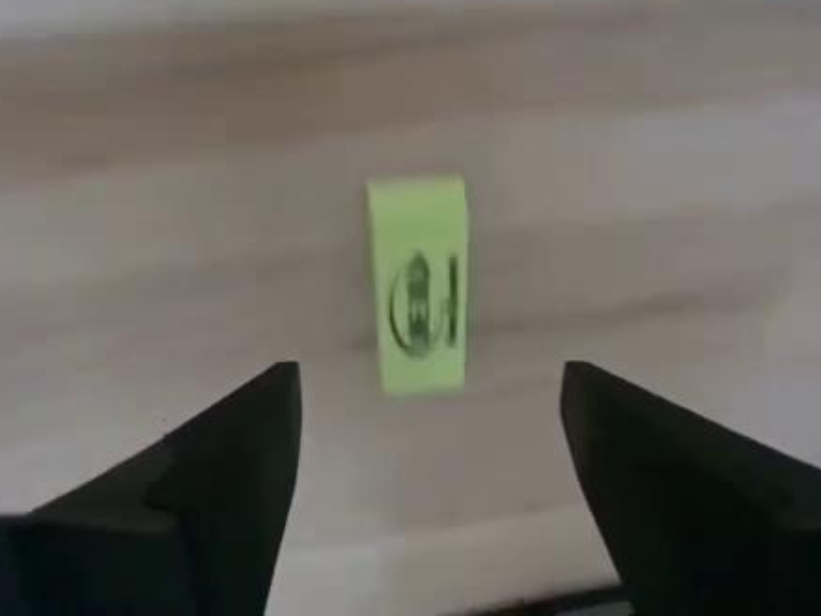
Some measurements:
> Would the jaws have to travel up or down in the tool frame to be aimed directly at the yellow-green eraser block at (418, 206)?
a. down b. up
b
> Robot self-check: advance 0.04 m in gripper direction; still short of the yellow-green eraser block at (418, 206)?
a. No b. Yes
a
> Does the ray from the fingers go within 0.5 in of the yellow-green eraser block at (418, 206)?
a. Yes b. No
b
